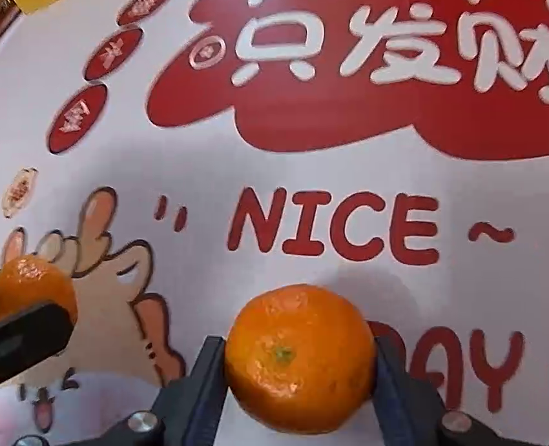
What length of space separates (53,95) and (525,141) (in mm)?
340

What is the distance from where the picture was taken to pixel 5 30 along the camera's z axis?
1.02 metres

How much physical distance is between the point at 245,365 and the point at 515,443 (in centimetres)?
7.1

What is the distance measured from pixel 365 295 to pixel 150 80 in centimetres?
20.1

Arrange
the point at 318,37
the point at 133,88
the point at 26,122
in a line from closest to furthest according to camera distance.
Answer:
the point at 318,37, the point at 133,88, the point at 26,122

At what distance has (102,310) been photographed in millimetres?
181

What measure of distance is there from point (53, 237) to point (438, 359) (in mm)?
216

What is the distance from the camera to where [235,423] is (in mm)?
142

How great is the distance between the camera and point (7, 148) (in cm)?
27.6

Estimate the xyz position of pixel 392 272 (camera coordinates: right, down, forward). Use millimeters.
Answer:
(47, 20, 152)

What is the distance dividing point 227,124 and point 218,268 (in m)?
0.08

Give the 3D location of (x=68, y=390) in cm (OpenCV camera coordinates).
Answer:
(-10.6, 8.3, 16.7)

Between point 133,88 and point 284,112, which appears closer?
point 284,112

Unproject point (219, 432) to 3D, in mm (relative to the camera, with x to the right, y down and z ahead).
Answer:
(-23, 84, 142)

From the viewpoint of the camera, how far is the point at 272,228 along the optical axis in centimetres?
17.5

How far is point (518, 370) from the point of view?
0.399 feet

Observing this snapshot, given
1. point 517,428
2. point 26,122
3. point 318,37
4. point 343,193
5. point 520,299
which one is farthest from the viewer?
point 26,122

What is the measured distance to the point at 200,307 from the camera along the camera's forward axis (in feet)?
0.55

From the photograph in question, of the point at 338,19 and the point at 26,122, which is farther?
the point at 26,122

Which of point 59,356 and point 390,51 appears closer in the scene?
point 59,356

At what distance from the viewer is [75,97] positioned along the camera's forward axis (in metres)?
0.27

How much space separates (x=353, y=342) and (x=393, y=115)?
126 mm

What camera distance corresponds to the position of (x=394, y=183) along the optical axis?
0.17 meters
